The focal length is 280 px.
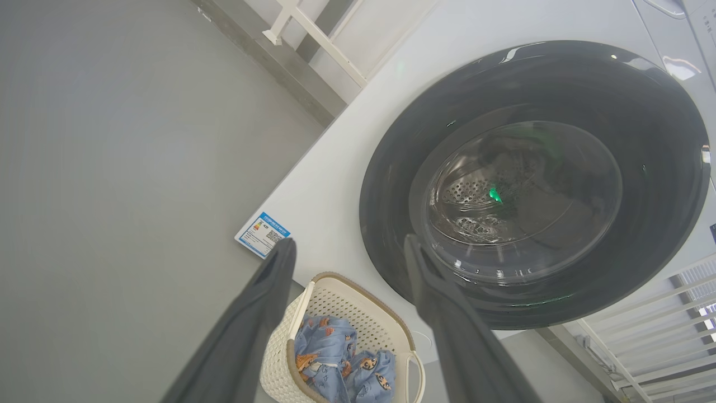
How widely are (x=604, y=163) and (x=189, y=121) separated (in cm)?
81.6

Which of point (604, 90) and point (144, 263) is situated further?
point (144, 263)

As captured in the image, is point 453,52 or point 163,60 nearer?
point 453,52

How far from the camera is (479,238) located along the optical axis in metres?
0.51

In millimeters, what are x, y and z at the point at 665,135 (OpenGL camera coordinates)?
(368, 71, -310)

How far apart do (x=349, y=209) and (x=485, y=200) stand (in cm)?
23.2

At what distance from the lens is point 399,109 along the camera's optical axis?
0.36 m

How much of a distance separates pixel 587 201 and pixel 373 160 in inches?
13.35

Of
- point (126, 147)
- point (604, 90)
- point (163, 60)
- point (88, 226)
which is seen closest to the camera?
point (604, 90)

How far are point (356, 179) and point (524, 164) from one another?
0.26 meters

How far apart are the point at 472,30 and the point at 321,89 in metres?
0.73

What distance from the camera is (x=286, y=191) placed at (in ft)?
1.51

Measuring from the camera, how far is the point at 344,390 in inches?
18.25

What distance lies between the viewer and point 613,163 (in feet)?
1.21

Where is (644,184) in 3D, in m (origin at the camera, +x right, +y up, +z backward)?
(0.393, 0.013, -0.361)

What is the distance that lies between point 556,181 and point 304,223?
1.362 ft

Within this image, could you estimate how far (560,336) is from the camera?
4.111 ft

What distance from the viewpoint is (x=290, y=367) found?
0.38 metres

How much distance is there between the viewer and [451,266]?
1.651 feet

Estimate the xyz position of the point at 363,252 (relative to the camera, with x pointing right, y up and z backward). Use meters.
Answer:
(0.013, -0.108, -0.509)

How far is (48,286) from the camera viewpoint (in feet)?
1.09

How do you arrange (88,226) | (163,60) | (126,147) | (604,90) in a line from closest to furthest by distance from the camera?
(604,90) → (88,226) → (126,147) → (163,60)

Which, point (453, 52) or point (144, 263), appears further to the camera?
point (144, 263)
